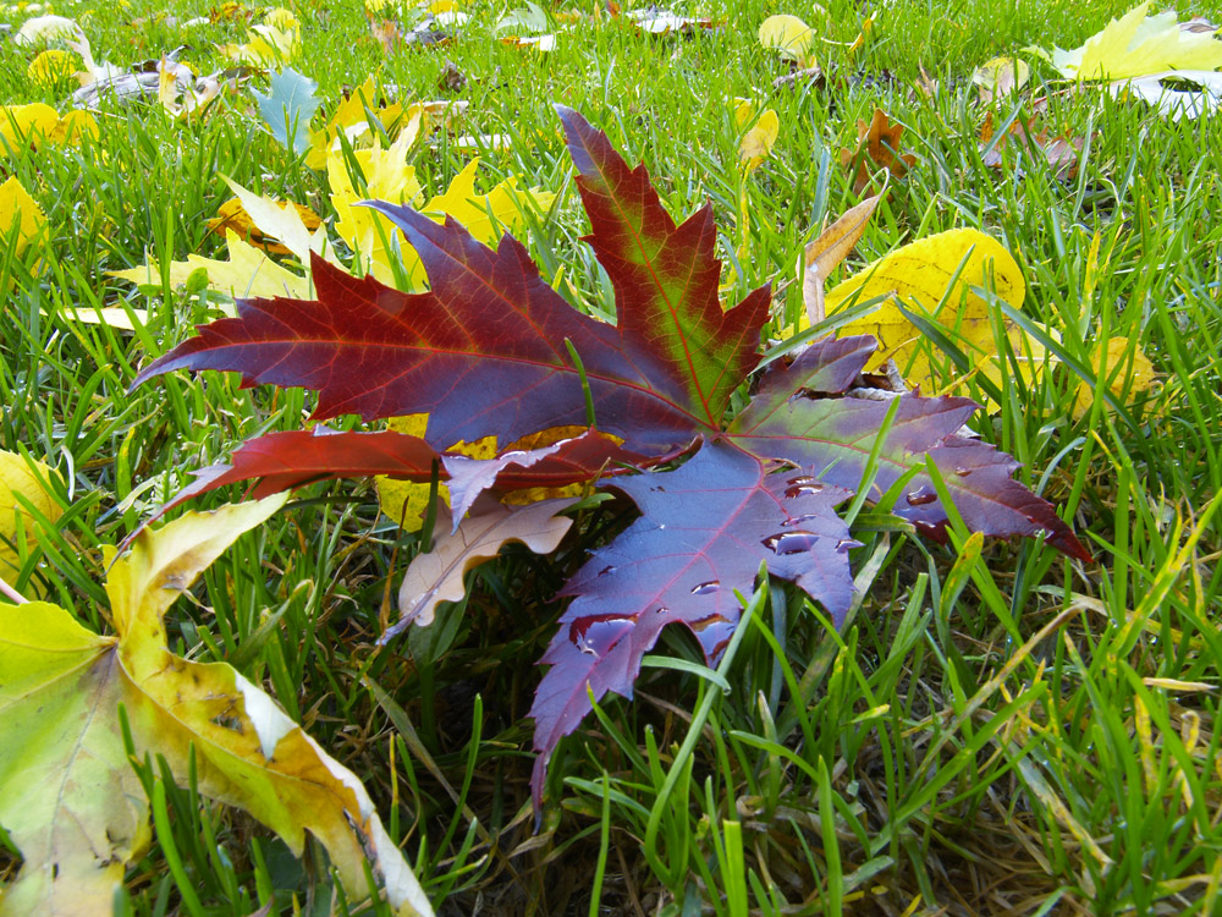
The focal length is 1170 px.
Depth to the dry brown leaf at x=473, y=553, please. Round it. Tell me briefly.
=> From the lens, the dry brown leaf at x=473, y=553 is about 17 cm away.
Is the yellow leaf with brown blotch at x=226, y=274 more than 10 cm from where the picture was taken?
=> yes
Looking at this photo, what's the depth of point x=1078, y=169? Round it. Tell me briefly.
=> In camera coordinates, point x=1078, y=169 has a depth of 34 cm.
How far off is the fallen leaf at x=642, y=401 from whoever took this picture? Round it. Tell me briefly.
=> Looking through the camera, the fallen leaf at x=642, y=401 is about 19 cm away.
